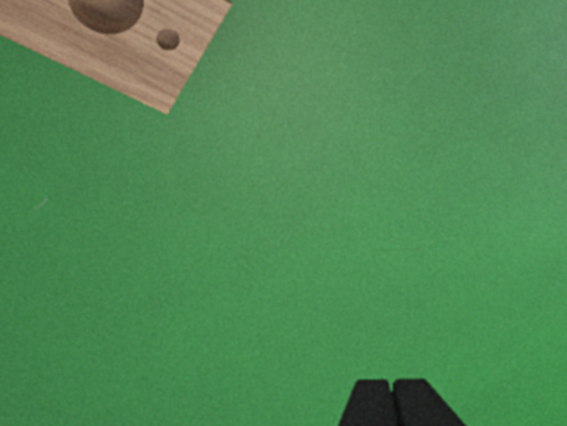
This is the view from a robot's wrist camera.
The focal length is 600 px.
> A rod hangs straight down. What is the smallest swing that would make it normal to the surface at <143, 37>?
0°
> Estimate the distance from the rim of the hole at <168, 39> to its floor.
6 mm
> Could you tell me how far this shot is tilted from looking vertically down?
35°
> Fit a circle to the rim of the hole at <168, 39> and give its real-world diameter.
9 mm
